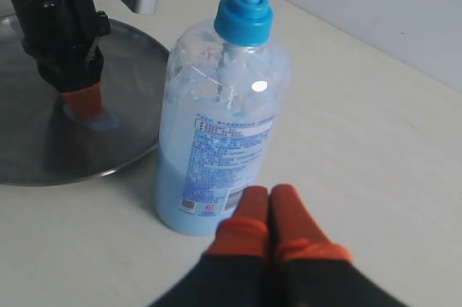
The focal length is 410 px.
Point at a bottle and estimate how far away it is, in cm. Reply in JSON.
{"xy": [227, 78], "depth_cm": 25.2}
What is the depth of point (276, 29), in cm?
63.2
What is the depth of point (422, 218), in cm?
43.5
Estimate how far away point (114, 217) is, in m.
0.357
